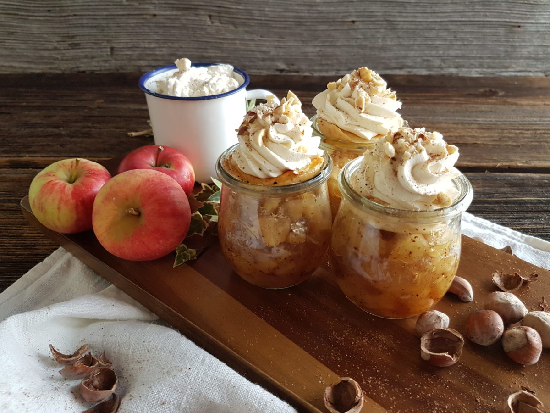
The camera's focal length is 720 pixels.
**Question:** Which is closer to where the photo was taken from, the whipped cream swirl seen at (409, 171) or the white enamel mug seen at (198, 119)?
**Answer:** The whipped cream swirl

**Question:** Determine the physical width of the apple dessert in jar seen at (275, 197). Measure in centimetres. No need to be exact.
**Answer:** 6 centimetres

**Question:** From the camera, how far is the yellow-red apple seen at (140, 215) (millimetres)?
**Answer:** 483 millimetres

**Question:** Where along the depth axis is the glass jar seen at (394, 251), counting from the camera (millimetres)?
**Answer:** 412 millimetres

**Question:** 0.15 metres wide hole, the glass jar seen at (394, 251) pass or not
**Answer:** Yes

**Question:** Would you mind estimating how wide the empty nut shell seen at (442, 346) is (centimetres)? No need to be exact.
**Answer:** 2 centimetres

